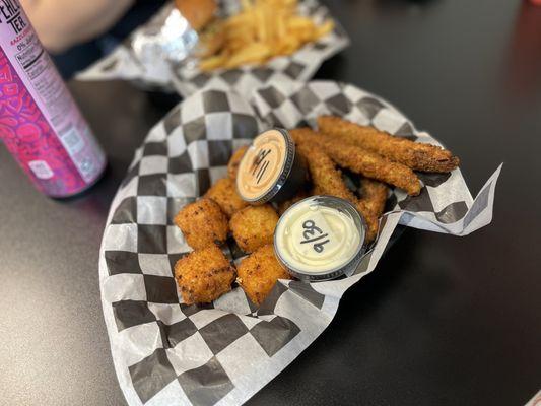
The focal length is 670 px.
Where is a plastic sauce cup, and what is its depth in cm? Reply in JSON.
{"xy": [320, 239], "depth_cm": 45.4}
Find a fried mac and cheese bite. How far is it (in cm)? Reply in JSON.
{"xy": [204, 275], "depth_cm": 46.5}
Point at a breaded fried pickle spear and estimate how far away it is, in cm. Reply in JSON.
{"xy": [390, 145], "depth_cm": 50.1}
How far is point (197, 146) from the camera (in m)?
0.56
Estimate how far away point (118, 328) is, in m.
0.44
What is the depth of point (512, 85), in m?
0.62
